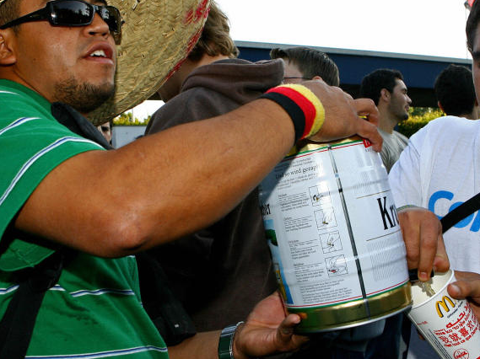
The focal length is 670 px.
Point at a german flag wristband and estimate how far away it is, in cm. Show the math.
Position in the image: (299, 108)
Opposite edges: (277, 86), (319, 130)
Apparent size = sqrt((319 - 277)^2 + (130 - 86)^2) = 61 px
True size ≈ 6.1 cm
Distance from the camera = focal length * true size / apparent size = 670 * 6.1 / 61 = 67.0 cm
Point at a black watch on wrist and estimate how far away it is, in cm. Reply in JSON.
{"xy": [229, 351], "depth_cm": 92.8}
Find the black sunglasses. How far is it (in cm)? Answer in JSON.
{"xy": [73, 15], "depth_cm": 90.8}
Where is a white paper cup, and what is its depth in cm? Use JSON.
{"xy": [452, 329], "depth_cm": 71.8}
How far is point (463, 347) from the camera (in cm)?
72.0
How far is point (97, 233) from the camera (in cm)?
60.7
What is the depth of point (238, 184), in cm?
63.3
